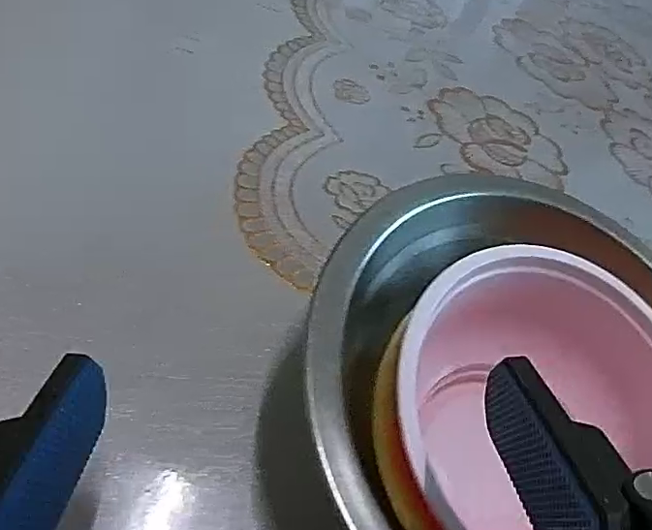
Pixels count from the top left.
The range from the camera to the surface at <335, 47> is 33.4 centimeters.
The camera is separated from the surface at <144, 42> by 28.5 centimeters.
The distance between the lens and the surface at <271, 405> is 19.3 centimeters.
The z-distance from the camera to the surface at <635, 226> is 32.4 centimeters.
